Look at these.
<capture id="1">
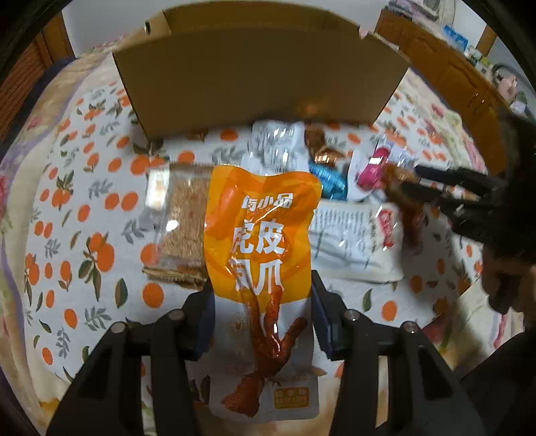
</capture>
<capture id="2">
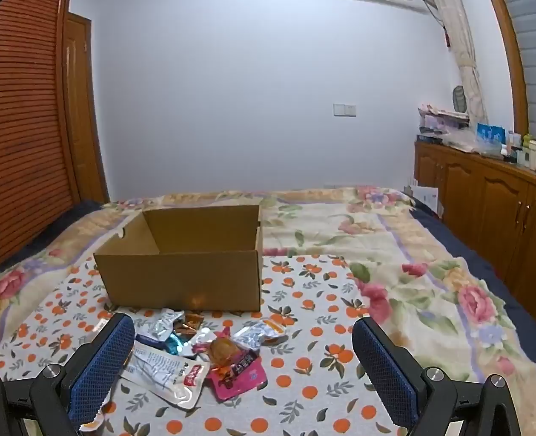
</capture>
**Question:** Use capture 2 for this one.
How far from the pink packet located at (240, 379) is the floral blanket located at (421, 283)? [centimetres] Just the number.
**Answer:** 46.1

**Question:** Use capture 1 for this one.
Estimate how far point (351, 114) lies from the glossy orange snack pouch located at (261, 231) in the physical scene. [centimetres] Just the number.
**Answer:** 22.3

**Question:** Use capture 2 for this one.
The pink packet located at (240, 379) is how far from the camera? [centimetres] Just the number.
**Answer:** 29.8

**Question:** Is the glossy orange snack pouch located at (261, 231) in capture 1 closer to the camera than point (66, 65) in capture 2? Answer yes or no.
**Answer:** Yes

